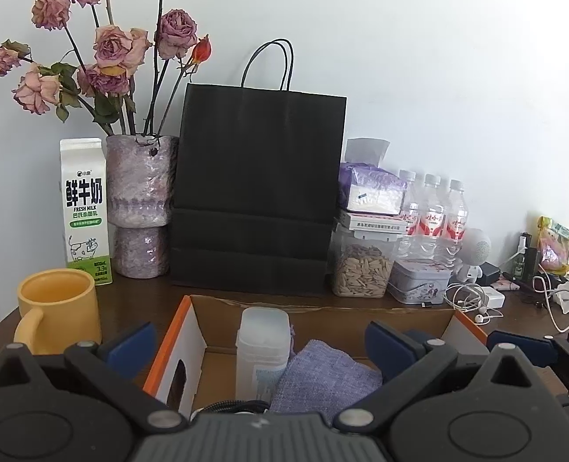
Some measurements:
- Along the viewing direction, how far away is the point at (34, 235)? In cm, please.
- Approximately 57.9 cm.
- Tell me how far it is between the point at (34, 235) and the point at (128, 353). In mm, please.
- Approximately 697 mm.
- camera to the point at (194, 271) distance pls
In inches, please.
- Approximately 20.5 in.
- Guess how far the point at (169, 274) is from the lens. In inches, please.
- Approximately 22.0 in.
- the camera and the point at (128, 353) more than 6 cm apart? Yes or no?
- Yes.
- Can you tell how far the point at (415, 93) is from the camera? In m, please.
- Approximately 0.594 m.
